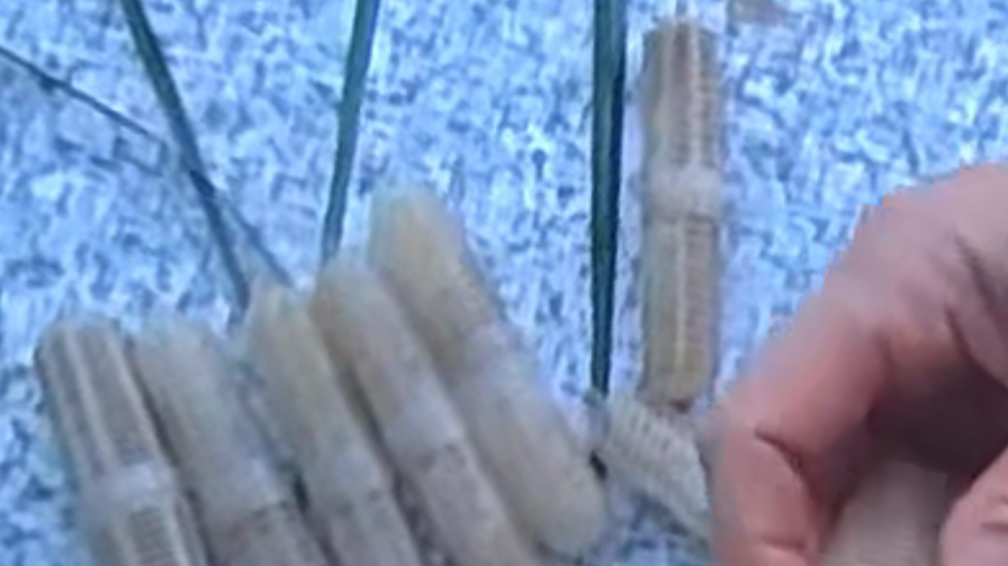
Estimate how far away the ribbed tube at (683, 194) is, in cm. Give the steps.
Edges: (683, 18), (680, 415)
Actual size ≈ 9.4 cm
Size in pixels = √((683 − 680)² + (415 − 18)²) = 397 px
Focal length ≈ 1910 px
Depth = focal length × actual size / size in pixels = 1910 × 9.4 / 397 = 45.2 cm
